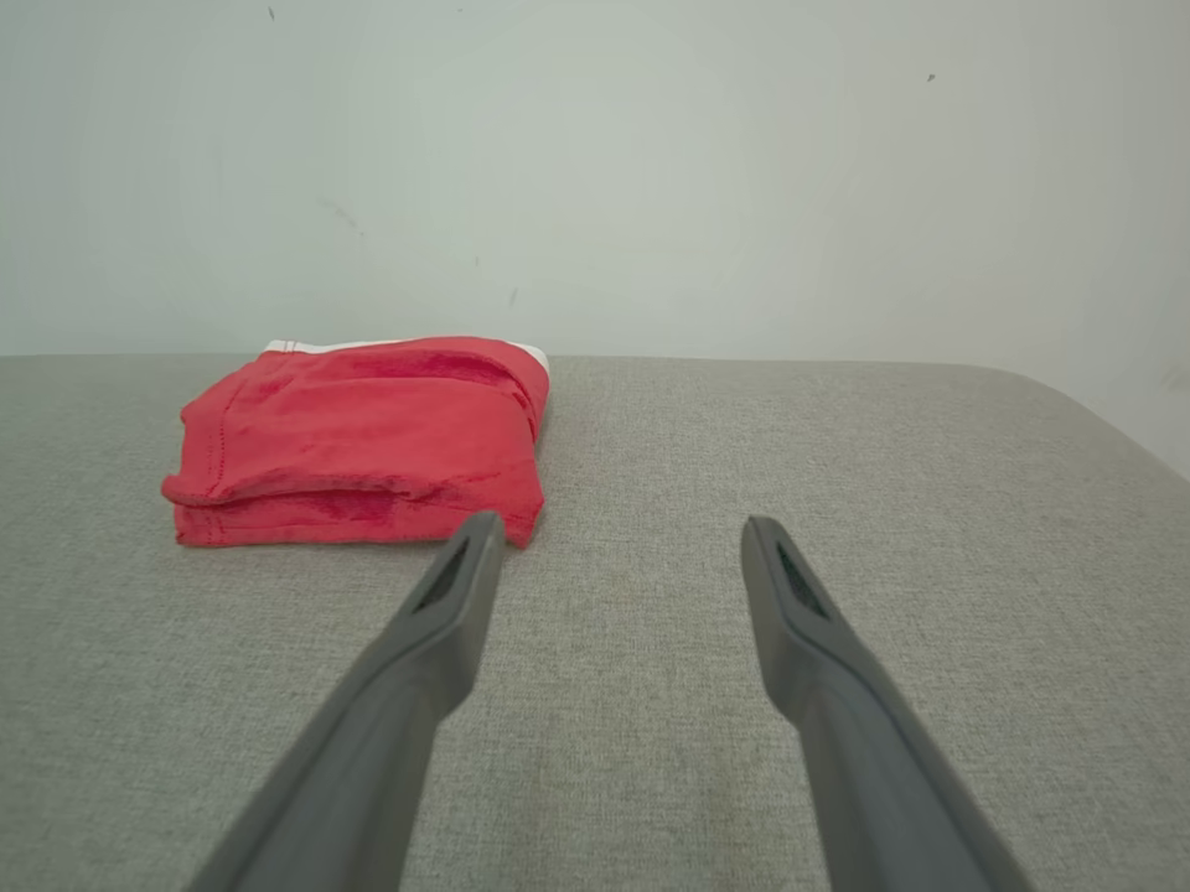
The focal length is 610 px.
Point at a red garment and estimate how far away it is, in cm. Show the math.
Pixel: (358, 444)
Edges: (184, 441), (534, 441)
Apparent size = 534 − 184 = 350 px
Real size ≈ 14.5 cm
Distance from the camera = focal length × real size / apparent size = 610 × 14.5 / 350 = 25.3 cm
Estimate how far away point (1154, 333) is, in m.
0.619
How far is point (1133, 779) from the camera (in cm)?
18.1
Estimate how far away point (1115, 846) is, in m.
0.165
